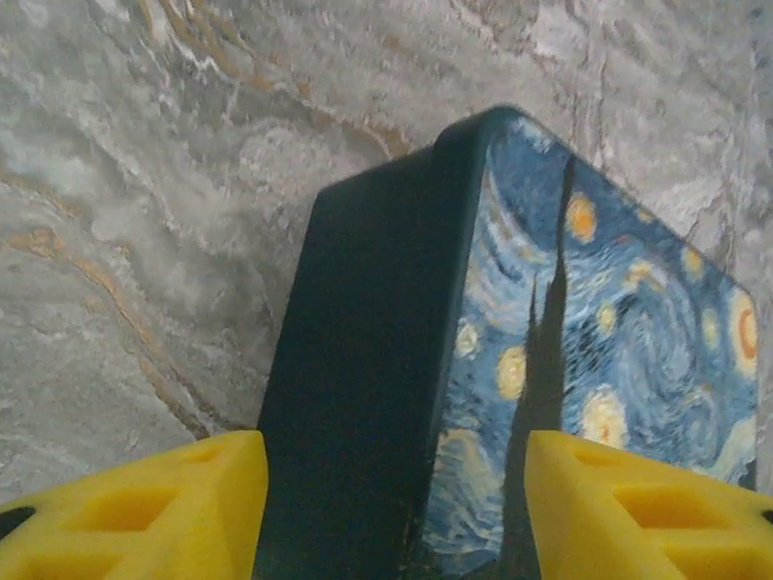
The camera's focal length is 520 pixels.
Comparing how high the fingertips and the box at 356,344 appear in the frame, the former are lower.
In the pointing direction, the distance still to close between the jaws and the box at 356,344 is 1.3 in.
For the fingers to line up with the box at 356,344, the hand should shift 0.4 in left.
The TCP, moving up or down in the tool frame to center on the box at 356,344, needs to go 0.1 in up.
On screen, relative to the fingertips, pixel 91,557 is lower.
